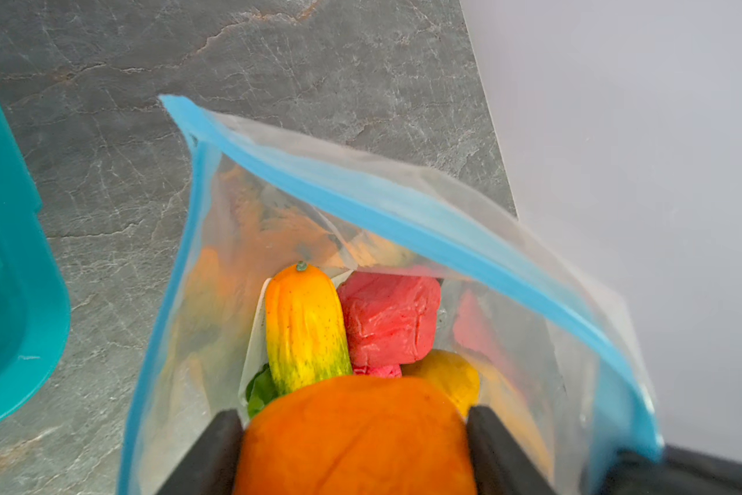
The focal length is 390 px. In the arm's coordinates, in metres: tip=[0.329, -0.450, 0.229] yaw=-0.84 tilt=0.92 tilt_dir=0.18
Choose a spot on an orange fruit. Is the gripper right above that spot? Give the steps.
Orange fruit: pixel (355, 477)
Going straight down, the gripper lands at: (342, 438)
Error right in the image ≈ -0.008 m, after correcting for the viewing angle (in raw pixels, the point is right of the landing spot)
Error up in the image ≈ -0.002 m
Image right, in the arm's axes = (cos(yaw), sin(yaw)) = (cos(-0.84), sin(-0.84)) = (0.667, -0.745)
Image up, in the arm's axes = (-sin(yaw), cos(yaw)) = (0.745, 0.667)
Move = error right × image right + error up × image up = -0.008 × (0.667, -0.745) + (-0.002) × (0.745, 0.667) = (-0.007, 0.005) m
New position = tip + move = (0.329, -0.450) + (-0.007, 0.005) = (0.322, -0.445) m
Distance to move = √((-0.007)² + 0.005²) = 0.009 m
Lined up (within 0.02 m)? 0.009 < 0.02, so yes
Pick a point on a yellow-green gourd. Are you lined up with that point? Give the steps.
Yellow-green gourd: pixel (304, 330)
Going straight down, the gripper lands at: (342, 438)
Error right in the image ≈ 0.050 m, after correcting for the viewing angle (in raw pixels, the point is left of the landing spot)
Error up in the image ≈ 0.024 m
Image right, in the arm's axes = (cos(yaw), sin(yaw)) = (cos(-0.84), sin(-0.84)) = (0.667, -0.745)
Image up, in the arm's axes = (-sin(yaw), cos(yaw)) = (0.745, 0.667)
Move = error right × image right + error up × image up = 0.050 × (0.667, -0.745) + 0.024 × (0.745, 0.667) = (0.051, -0.021) m
New position = tip + move = (0.329, -0.450) + (0.051, -0.021) = (0.380, -0.471) m
Distance to move = √(0.051² + (-0.021)²) = 0.055 m
Lined up (within 0.02 m)? 0.055 ≥ 0.02, so no
